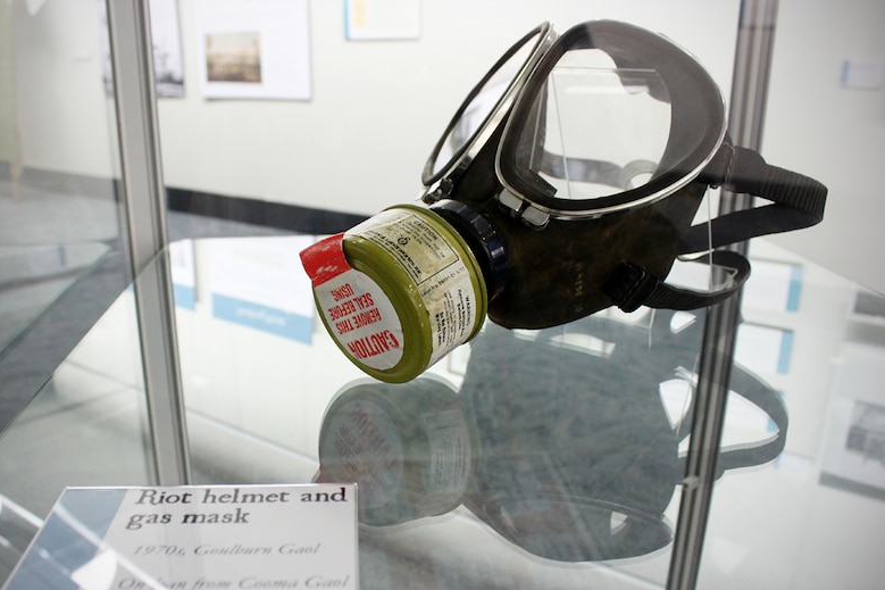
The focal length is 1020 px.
Let's figure out how wide the mask lens at (608, 125) is. [centimeters] Round it. -> 10 cm
Quick one: is the gas mask under 8.2 cm wide? -> no
Which is nearest the camera out of the museum label card and the black rubber strap loop at (671, 296)? -> the museum label card
How wide is the black rubber strap loop at (671, 296) from the gripper's point of view (centimeters)? Round it. -> 3 cm
Give me the width of the green filter canister at (397, 291), please. [centimeters] Round it. -> 10 cm
Of the green filter canister at (397, 291) and the mask lens at (608, 125), which is a longer way from the camera? -> the mask lens
